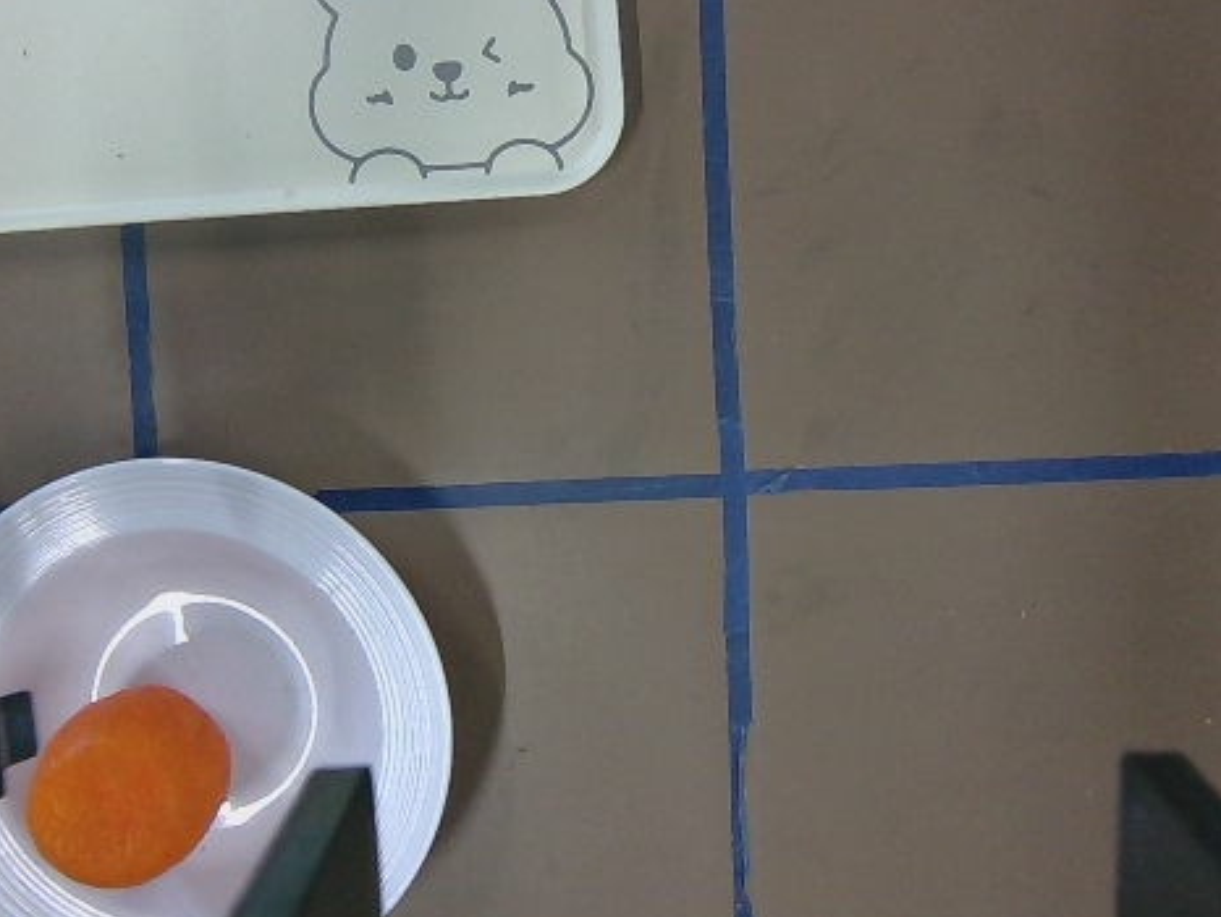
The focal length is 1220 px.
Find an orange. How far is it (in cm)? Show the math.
Position in the image: (134, 774)
Edges: (65, 725), (189, 849)
Size in pixels = sqrt((189 - 65)**2 + (849 - 725)**2) = 175 px
Physical size ~ 6.7 cm
Distance = focal length * physical size / size in pixels = 1220 * 6.7 / 175 = 46.7 cm
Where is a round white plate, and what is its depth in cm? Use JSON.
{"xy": [200, 577], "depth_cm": 50.2}
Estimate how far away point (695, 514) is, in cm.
50.9
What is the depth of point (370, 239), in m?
0.51
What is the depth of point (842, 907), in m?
0.52
